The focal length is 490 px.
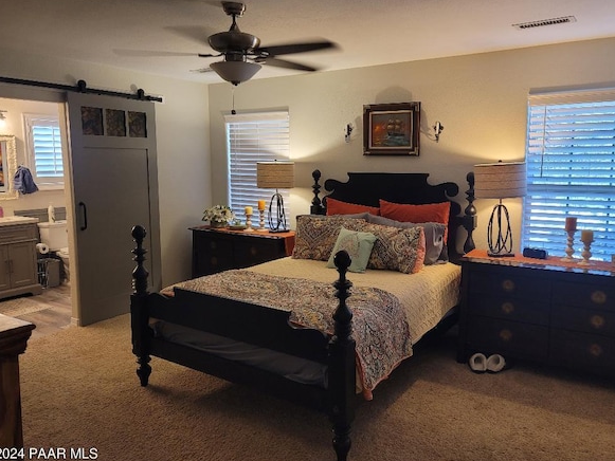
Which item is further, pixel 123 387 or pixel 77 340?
pixel 77 340

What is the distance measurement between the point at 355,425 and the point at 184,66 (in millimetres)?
3499

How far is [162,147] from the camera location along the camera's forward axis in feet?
17.3

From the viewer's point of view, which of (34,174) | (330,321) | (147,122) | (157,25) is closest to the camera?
(330,321)

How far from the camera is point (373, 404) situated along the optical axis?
3.07 m

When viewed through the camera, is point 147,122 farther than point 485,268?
Yes

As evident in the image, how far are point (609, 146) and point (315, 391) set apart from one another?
2.83 m

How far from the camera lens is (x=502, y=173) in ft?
11.6

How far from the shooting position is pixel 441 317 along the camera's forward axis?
364cm

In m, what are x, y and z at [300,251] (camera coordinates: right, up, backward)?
(-0.06, -0.18, -4.22)

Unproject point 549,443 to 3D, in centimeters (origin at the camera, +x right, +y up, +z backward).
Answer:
(130, -114, -261)

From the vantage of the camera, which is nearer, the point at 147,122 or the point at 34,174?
the point at 147,122

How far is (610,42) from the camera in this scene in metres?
3.46

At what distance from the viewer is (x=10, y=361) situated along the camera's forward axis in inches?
45.7

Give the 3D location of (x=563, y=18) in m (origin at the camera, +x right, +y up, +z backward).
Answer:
(1.57, 1.30, -2.96)

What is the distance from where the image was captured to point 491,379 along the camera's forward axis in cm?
341

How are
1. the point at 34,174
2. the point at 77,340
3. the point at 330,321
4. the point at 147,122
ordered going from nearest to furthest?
the point at 330,321 < the point at 77,340 < the point at 147,122 < the point at 34,174

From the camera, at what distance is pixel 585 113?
143 inches

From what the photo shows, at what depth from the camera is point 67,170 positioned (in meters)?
4.44

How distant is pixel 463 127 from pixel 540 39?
0.88 meters

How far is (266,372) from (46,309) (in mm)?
3555

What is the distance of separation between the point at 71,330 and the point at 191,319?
6.78 ft

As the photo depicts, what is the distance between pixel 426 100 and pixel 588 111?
50.4 inches
